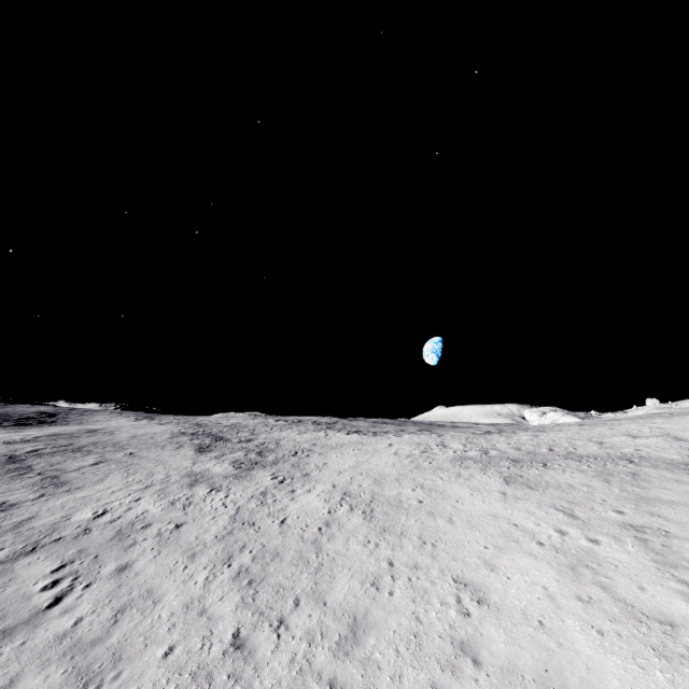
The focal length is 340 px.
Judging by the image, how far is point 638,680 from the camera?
5992 millimetres

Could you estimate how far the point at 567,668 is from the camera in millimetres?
6441

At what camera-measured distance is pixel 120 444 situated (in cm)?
3625

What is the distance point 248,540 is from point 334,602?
5.30 metres

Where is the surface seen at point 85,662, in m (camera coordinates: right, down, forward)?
(-6.03, 7.41, 8.02)

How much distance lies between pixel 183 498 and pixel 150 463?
11.0 meters

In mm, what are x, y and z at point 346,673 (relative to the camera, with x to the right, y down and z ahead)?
(33, 6728, 7047)

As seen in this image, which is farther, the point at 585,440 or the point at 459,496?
the point at 585,440

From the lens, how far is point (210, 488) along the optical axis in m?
20.1

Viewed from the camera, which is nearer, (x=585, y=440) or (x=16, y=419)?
(x=585, y=440)

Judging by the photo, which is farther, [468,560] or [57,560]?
[57,560]

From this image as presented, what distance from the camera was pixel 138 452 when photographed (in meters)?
31.6

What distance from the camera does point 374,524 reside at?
44.3 feet

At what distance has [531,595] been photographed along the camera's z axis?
844cm

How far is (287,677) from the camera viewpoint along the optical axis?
7148 millimetres

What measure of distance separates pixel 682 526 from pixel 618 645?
5.65 metres

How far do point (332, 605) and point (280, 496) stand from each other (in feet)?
30.6

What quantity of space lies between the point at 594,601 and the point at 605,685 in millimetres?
2266

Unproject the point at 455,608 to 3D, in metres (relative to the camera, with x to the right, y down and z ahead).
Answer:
(2.72, 6.45, 8.41)

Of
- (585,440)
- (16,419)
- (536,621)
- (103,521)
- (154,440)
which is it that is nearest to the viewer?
(536,621)

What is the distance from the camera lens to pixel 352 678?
22.7 ft

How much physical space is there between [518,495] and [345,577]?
830cm

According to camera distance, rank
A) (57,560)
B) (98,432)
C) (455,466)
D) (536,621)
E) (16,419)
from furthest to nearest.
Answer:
(16,419) → (98,432) → (455,466) → (57,560) → (536,621)
